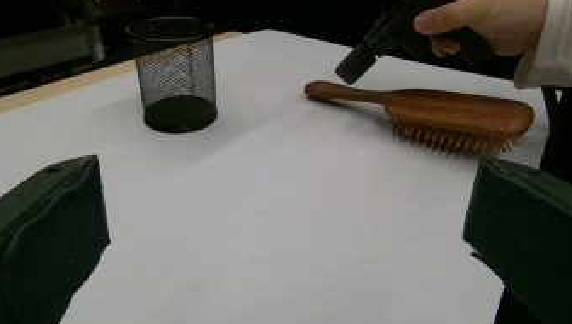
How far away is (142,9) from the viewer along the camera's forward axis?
1970mm

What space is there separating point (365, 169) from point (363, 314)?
0.157m

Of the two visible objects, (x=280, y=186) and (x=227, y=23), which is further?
(x=227, y=23)

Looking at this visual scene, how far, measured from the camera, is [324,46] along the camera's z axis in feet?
2.208

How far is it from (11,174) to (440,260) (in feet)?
1.178

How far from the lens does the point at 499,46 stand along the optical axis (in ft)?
1.215

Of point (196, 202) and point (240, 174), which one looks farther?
point (240, 174)

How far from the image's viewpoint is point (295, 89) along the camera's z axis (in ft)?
1.640

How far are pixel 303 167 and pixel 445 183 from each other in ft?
0.418

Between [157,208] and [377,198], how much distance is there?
18.1 cm

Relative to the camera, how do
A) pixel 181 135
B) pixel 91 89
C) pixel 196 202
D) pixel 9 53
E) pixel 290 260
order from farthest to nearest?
pixel 9 53, pixel 91 89, pixel 181 135, pixel 196 202, pixel 290 260

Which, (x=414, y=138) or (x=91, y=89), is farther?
(x=91, y=89)

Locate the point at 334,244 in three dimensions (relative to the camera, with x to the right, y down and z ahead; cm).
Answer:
(3.5, 6.0, 26.9)

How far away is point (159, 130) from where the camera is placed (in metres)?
0.387

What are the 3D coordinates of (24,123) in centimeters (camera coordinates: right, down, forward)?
(-28.6, -4.2, 38.4)

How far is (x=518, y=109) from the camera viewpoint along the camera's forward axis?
1.219ft

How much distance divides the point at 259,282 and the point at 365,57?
0.854 feet

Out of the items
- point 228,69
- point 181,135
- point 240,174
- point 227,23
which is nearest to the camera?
point 240,174

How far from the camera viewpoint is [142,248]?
0.828 feet

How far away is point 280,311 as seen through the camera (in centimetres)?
22.0

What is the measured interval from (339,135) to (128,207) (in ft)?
0.742

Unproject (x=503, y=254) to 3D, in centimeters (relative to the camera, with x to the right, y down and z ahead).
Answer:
(4.8, 2.1, 8.5)

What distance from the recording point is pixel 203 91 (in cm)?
37.8
